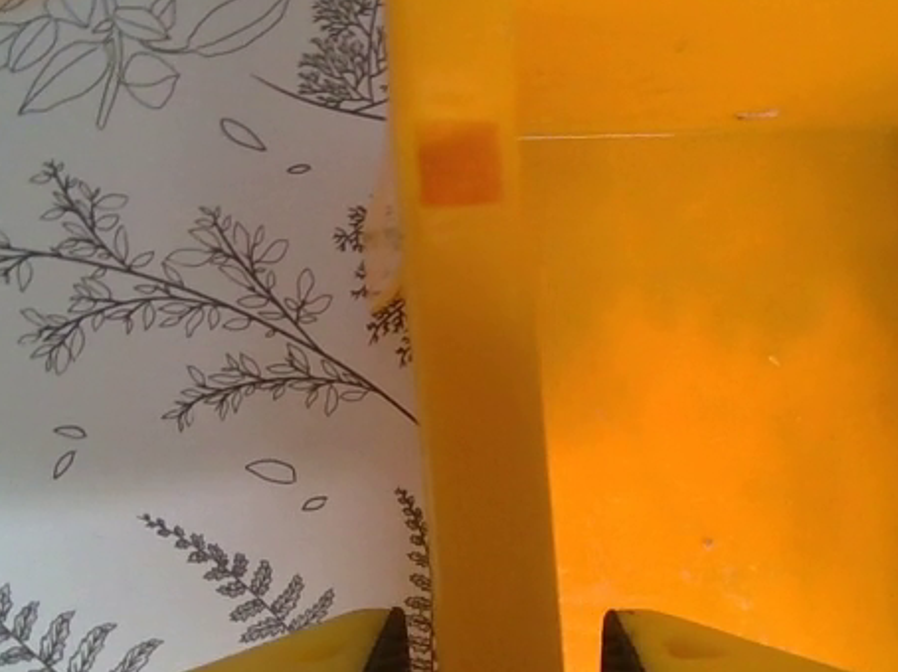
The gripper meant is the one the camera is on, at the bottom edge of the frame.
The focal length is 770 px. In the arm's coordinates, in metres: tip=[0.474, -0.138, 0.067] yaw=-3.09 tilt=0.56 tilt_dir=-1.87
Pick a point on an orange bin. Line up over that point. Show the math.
Orange bin: at (758, 159)
Going straight down, the gripper lands at: (506, 644)
Gap right in the picture: about 0.062 m
Gap up in the picture: about 0.077 m
Picture right, in the arm's axes = (cos(yaw), sin(yaw)) = (cos(-3.09), sin(-3.09)) = (-0.999, -0.052)
Picture up, in the arm's axes = (-sin(yaw), cos(yaw)) = (0.052, -0.999)
Move = gap right * picture right + gap up * picture up = 0.062 * (-0.999, -0.052) + 0.077 * (0.052, -0.999) = (-0.058, -0.080) m
Target = tip + move = (0.474, -0.138) + (-0.058, -0.080) = (0.416, -0.218) m
Distance to move = sqrt((-0.058)^2 + (-0.080)^2) = 0.099 m
Lined up already (within 0.02 m)? 0.099 >= 0.02, so no
